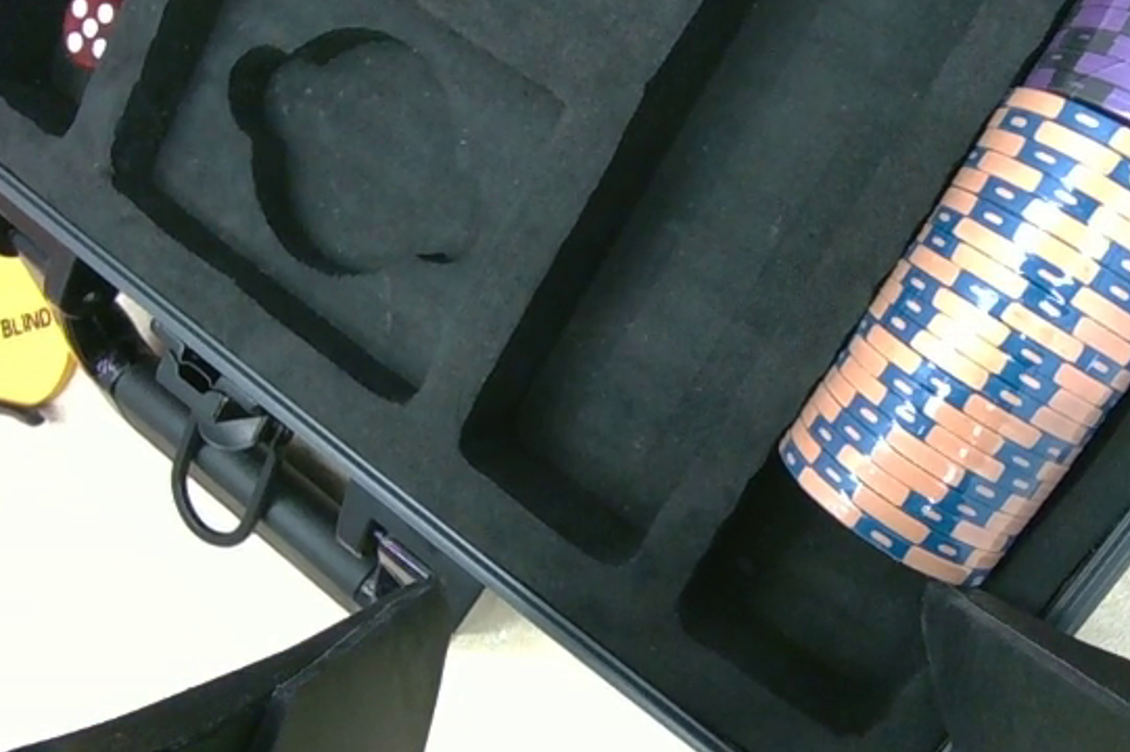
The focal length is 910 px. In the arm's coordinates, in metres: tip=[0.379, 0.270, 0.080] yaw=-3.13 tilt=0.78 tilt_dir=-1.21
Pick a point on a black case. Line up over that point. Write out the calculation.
Black case: pixel (498, 157)
Where the gripper would land: (719, 566)
Offset right in the image ≈ -0.046 m
Offset up in the image ≈ 0.077 m
Image right, in the arm's axes = (cos(yaw), sin(yaw)) = (cos(-3.13), sin(-3.13)) = (-1.000, -0.012)
Image up, in the arm's axes = (-sin(yaw), cos(yaw)) = (0.012, -1.000)
Move = offset right * image right + offset up * image up = -0.046 * (-1.000, -0.012) + 0.077 * (0.012, -1.000) = (0.047, -0.076) m
New position = tip + move = (0.379, 0.270) + (0.047, -0.076) = (0.426, 0.194) m
Distance to move = sqrt(0.047^2 + (-0.076)^2) = 0.089 m
Lined up to begin with (within 0.02 m)? 0.089 >= 0.02, so no
